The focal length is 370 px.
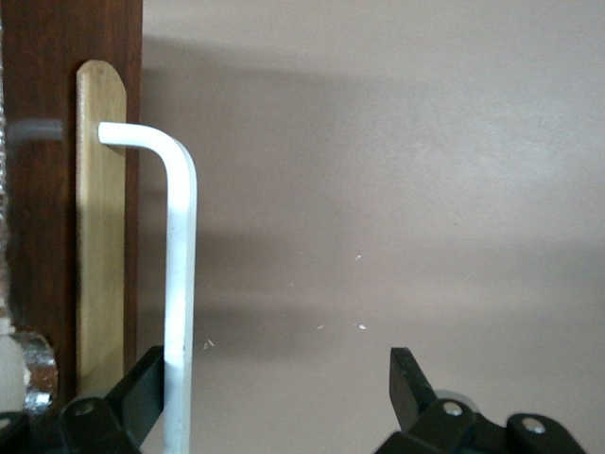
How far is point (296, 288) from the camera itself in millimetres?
282

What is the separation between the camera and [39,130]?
0.380ft

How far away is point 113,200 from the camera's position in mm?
141

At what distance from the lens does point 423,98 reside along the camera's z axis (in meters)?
0.268

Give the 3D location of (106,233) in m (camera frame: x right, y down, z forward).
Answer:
(-0.075, 0.001, 0.138)

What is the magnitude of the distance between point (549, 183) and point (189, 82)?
0.278 meters

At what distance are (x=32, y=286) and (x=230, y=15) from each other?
0.761 feet

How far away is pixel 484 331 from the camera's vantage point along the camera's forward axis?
0.282 m

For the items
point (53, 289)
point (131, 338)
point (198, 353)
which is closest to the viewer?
point (53, 289)

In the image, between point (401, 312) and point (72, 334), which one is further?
point (401, 312)

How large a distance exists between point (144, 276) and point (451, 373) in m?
0.252

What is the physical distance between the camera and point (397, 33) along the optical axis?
10.39 inches

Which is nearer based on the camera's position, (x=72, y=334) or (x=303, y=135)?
(x=72, y=334)

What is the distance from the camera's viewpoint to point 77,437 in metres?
0.092

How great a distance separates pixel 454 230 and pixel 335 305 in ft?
0.350

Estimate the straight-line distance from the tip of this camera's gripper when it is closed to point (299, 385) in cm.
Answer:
13.9

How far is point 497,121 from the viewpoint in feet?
0.879

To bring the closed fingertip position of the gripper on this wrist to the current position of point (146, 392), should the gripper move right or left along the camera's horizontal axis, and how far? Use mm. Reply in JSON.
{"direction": "left", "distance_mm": 44}

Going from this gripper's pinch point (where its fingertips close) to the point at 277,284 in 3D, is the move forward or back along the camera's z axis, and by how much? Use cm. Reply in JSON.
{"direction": "forward", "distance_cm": 11.8}

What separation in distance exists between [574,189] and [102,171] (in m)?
0.308

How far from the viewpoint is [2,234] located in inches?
4.25

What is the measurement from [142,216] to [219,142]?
82mm

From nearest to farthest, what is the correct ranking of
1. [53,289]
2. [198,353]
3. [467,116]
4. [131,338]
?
[53,289] → [131,338] → [467,116] → [198,353]

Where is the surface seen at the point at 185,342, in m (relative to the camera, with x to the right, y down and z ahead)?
(-0.044, 0.041, 0.133)

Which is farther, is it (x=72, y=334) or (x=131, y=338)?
(x=131, y=338)

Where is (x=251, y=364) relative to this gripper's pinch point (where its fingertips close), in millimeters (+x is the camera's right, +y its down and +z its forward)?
(-32, 43, 124)

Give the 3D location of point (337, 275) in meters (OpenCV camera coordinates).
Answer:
(0.024, 0.034, 0.281)
